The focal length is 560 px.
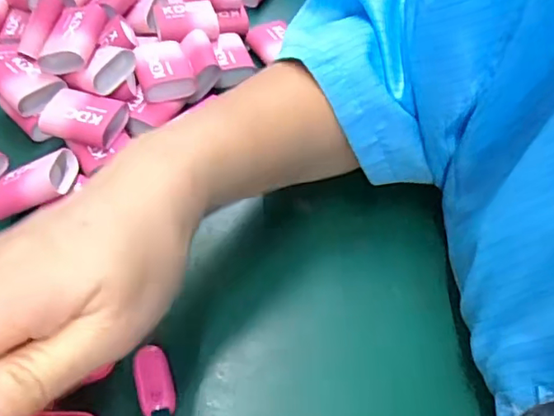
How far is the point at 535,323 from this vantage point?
0.739ft

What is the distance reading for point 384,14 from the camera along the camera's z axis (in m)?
0.284

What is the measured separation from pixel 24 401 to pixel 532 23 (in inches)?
8.89

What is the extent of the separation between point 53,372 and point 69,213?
0.174ft

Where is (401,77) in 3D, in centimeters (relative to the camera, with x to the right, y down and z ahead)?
(6.3, -6.6, 28.5)

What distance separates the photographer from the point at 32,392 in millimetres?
160

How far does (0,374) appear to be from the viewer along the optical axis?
15.9 cm

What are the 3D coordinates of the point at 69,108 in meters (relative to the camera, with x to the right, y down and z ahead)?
(-0.121, -0.058, 0.321)

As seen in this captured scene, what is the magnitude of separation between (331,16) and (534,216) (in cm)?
17.1

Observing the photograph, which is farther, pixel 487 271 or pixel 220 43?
pixel 220 43

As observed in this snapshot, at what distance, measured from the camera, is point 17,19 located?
397 mm

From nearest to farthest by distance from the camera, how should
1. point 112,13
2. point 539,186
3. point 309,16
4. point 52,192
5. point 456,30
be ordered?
point 539,186 → point 456,30 → point 52,192 → point 309,16 → point 112,13

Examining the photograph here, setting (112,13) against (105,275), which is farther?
(112,13)

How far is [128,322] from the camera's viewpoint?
6.99 inches

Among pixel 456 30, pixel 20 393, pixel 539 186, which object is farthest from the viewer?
pixel 456 30

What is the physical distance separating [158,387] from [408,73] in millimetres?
188

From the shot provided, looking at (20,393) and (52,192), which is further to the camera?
(52,192)

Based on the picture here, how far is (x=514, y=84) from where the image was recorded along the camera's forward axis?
240mm

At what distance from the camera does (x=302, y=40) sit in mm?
295

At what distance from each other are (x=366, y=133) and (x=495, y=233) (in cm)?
8.0

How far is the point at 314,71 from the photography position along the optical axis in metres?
0.266

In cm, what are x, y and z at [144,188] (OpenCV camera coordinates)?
(-4.8, -0.7, 20.0)
